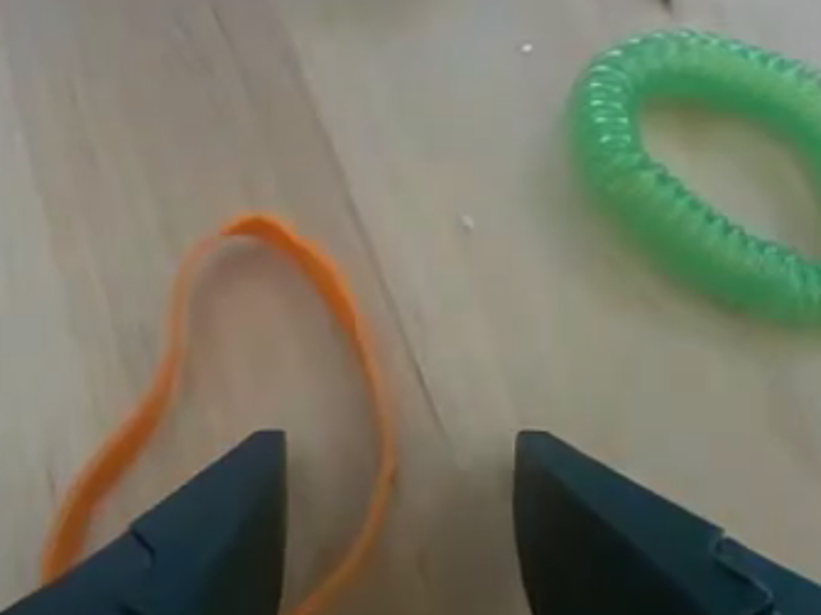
Measured at the fingertips, my distance to the green coil at (x=738, y=175) is 2.6 inches.
